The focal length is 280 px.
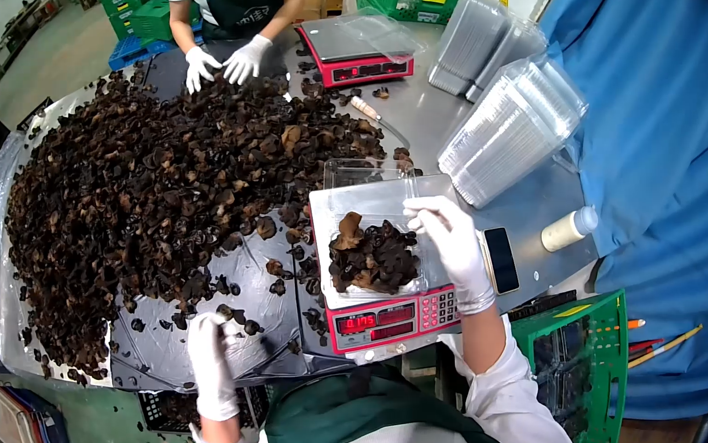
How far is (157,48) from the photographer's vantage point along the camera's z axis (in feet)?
5.704

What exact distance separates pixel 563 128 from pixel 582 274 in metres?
0.887

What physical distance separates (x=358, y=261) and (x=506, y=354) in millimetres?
274

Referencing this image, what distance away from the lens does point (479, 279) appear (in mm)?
316

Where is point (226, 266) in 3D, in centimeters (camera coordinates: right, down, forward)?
(-27.1, 9.8, 55.7)

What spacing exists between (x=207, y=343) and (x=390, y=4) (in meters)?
1.298

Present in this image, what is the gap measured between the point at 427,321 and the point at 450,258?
256 mm

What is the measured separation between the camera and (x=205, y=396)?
29.4cm

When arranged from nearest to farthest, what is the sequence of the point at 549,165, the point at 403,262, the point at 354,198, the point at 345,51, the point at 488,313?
the point at 488,313, the point at 403,262, the point at 354,198, the point at 345,51, the point at 549,165

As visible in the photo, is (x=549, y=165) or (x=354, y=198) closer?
(x=354, y=198)

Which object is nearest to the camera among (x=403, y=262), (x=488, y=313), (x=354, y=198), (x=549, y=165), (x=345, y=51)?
(x=488, y=313)

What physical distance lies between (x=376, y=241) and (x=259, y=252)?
0.858 feet

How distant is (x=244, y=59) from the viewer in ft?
2.277

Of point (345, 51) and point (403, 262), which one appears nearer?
point (403, 262)

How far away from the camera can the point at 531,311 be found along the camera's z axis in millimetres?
619

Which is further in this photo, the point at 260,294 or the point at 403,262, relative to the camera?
the point at 260,294

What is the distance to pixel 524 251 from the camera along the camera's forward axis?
659 mm

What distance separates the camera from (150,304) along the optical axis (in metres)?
0.498

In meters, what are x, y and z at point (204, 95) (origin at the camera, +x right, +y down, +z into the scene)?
(-0.414, -0.355, 0.657)

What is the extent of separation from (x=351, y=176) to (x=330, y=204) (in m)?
0.161

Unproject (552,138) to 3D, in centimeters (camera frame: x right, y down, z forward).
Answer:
(34.3, -13.7, 38.1)

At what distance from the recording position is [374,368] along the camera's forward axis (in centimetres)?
53.6

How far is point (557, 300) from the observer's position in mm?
642
